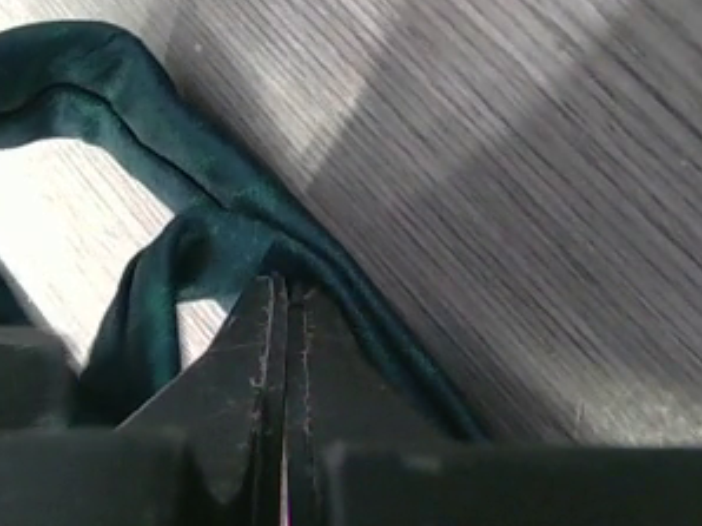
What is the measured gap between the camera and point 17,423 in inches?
4.78

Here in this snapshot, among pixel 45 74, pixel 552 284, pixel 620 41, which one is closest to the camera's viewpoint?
pixel 620 41

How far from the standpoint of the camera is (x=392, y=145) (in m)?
0.119

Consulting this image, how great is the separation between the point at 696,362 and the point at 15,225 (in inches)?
8.83

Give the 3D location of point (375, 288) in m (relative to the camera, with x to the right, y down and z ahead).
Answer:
(0.004, 0.004, 0.142)

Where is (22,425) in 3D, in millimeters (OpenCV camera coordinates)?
(-43, 21, 121)

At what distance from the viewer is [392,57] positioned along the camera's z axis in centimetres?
11.0

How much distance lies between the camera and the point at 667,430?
111 mm

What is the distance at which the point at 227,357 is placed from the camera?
0.349 ft

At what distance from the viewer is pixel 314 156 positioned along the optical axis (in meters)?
0.135

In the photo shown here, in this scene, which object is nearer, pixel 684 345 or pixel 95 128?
pixel 684 345

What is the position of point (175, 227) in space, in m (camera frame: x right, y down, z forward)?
(-0.029, -0.006, 0.151)

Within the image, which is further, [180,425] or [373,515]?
[180,425]

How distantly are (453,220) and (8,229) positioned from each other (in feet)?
0.672

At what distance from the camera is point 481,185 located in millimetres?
111

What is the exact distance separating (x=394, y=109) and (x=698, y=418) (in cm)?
5.0

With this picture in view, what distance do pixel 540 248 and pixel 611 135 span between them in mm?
21

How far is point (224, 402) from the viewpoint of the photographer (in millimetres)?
93

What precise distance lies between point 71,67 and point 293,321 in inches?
2.48

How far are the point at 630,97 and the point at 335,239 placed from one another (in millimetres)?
63

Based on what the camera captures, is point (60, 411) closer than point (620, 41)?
No

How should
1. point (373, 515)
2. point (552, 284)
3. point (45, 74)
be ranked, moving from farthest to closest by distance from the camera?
1. point (45, 74)
2. point (552, 284)
3. point (373, 515)

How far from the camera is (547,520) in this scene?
1.33 inches
